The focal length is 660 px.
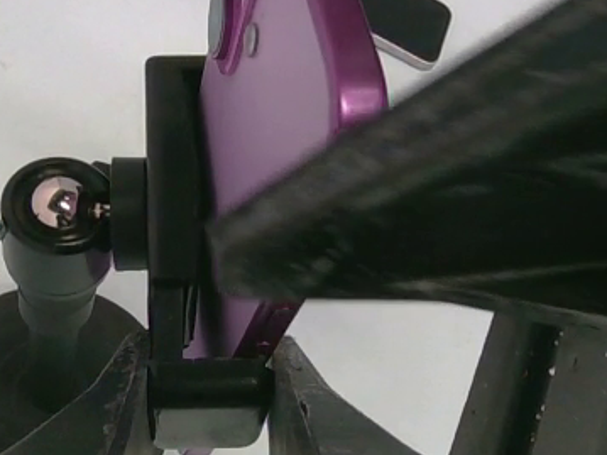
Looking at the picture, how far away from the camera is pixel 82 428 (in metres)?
0.09

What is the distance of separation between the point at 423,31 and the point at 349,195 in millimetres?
458

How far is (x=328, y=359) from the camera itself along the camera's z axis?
1.160 ft

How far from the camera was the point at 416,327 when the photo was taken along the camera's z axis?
0.38m

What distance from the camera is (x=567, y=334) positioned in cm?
41.2

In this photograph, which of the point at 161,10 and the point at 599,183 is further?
the point at 161,10

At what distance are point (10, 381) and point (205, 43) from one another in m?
0.25

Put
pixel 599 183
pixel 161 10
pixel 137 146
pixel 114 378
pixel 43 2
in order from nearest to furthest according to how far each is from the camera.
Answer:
pixel 599 183
pixel 114 378
pixel 137 146
pixel 43 2
pixel 161 10

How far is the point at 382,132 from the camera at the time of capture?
72mm

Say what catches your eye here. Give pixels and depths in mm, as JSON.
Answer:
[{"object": "purple phone", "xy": [278, 104], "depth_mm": 108}, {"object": "black stand", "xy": [53, 293], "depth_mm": 167}]

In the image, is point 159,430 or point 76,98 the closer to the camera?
point 159,430

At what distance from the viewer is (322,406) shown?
0.327 feet

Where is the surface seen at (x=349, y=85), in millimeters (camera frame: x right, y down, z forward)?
(6, -18, 88)

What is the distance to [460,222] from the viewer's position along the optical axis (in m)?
0.08

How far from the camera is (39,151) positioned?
35.2cm

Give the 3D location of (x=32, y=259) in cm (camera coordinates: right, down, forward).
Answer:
(-6.5, 0.8, 15.3)

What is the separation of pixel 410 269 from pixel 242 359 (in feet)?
0.17

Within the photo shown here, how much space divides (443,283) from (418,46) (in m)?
0.43
